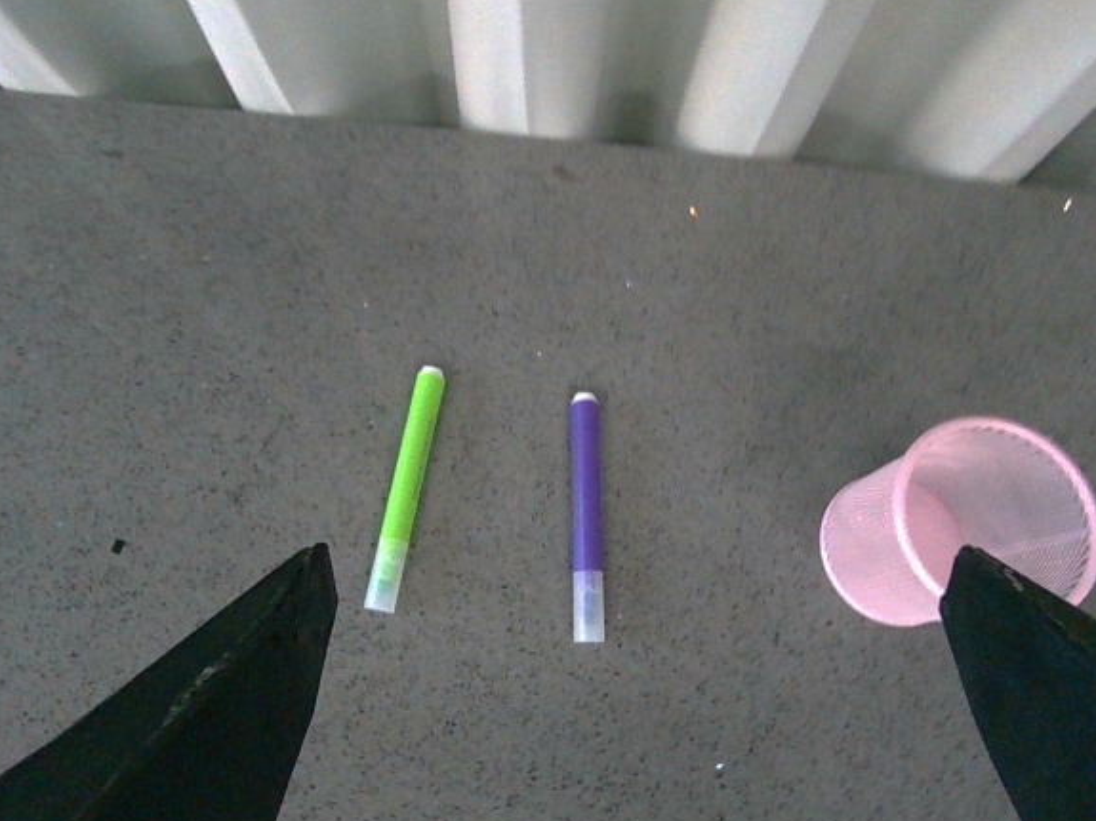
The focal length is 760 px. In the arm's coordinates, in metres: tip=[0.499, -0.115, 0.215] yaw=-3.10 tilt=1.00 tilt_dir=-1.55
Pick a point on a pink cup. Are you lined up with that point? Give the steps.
Pink cup: pixel (984, 482)
Spot straight below the gripper: (541, 743)
Offset right in the image ≈ 0.207 m
Offset up in the image ≈ 0.113 m
Image right, in the arm's axes = (cos(yaw), sin(yaw)) = (cos(-3.10), sin(-3.10)) = (-0.999, -0.042)
Image up, in the arm's axes = (-sin(yaw), cos(yaw)) = (0.042, -0.999)
Move = offset right * image right + offset up * image up = 0.207 * (-0.999, -0.042) + 0.113 * (0.042, -0.999) = (-0.202, -0.122) m
New position = tip + move = (0.499, -0.115) + (-0.202, -0.122) = (0.297, -0.237) m
Distance to move = sqrt((-0.202)^2 + (-0.122)^2) = 0.236 m
Lined up (within 0.02 m)? 0.236 >= 0.02, so no
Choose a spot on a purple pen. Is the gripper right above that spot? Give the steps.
Purple pen: pixel (586, 410)
Spot straight below the gripper: (541, 743)
Offset right in the image ≈ 0.019 m
Offset up in the image ≈ 0.164 m
Image right, in the arm's axes = (cos(yaw), sin(yaw)) = (cos(-3.10), sin(-3.10)) = (-0.999, -0.042)
Image up, in the arm's axes = (-sin(yaw), cos(yaw)) = (0.042, -0.999)
Move = offset right * image right + offset up * image up = 0.019 * (-0.999, -0.042) + 0.164 * (0.042, -0.999) = (-0.012, -0.165) m
New position = tip + move = (0.499, -0.115) + (-0.012, -0.165) = (0.487, -0.280) m
Distance to move = sqrt((-0.012)^2 + (-0.165)^2) = 0.165 m
Lined up (within 0.02 m)? 0.165 >= 0.02, so no
